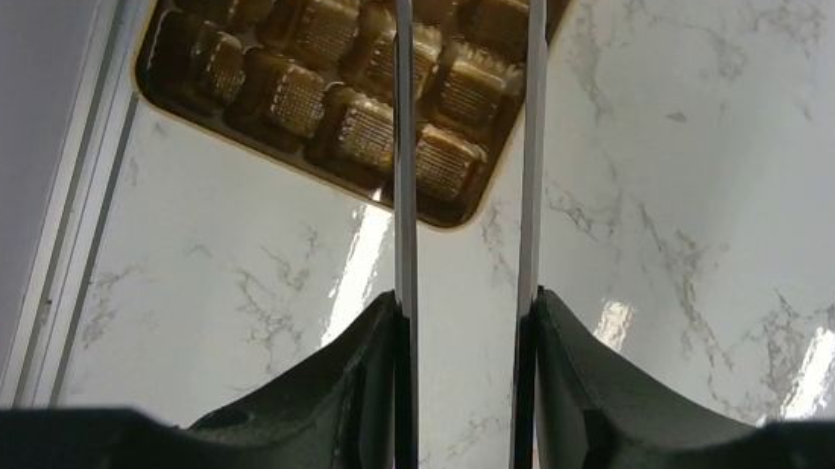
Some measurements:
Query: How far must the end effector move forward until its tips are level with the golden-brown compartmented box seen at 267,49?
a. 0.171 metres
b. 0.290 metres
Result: a
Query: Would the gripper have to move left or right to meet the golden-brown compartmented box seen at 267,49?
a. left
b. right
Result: a
